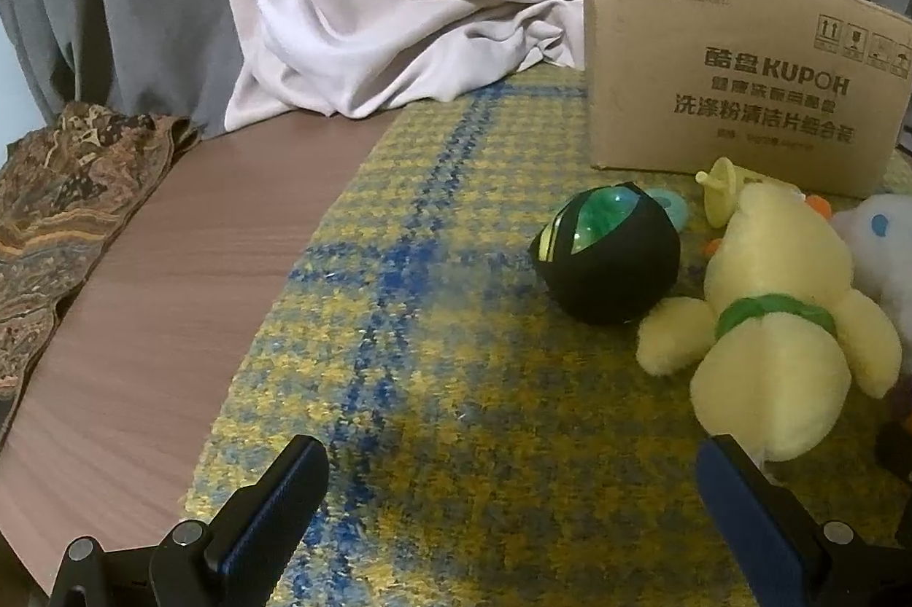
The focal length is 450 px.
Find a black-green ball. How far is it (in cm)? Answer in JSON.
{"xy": [608, 261], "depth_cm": 16.7}
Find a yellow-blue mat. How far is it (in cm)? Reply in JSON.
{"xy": [488, 370], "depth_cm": 19.2}
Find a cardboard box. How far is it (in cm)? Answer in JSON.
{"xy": [746, 68], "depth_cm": 21.6}
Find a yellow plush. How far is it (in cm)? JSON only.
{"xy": [772, 326], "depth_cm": 13.5}
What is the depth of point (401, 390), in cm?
18.8
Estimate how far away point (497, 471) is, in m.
0.16
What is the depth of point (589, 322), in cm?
19.4
